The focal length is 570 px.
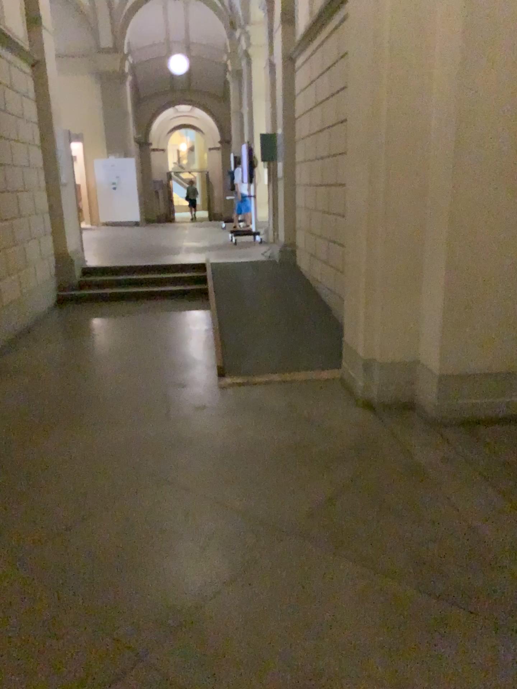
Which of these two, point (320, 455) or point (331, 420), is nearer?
point (320, 455)

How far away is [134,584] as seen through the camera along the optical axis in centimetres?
219

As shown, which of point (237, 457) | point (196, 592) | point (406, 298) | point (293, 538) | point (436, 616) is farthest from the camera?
point (406, 298)

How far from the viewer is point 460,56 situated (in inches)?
122

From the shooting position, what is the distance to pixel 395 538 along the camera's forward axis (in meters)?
2.42

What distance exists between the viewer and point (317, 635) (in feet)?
6.30

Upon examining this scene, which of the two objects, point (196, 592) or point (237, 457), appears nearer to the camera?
point (196, 592)

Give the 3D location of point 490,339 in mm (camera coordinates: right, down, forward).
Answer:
(1387, 13, 3389)

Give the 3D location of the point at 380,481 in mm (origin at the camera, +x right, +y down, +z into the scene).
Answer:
(620, 734, 2881)

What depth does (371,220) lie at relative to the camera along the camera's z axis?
143 inches

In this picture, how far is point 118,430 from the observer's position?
358 centimetres

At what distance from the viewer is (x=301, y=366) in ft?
15.4

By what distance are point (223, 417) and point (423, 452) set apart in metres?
1.29

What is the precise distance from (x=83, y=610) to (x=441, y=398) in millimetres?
2449

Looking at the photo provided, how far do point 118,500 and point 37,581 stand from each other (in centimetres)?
60

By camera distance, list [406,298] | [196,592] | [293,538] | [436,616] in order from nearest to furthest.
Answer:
[436,616] → [196,592] → [293,538] → [406,298]

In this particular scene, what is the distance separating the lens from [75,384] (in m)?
4.40

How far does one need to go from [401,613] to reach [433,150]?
8.15 feet

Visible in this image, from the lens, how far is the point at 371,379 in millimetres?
3865

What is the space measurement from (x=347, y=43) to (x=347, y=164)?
0.77 metres

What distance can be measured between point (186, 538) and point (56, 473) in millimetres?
980

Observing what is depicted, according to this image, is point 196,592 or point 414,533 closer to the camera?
point 196,592

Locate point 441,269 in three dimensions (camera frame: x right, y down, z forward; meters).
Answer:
(1.10, -0.40, 3.39)
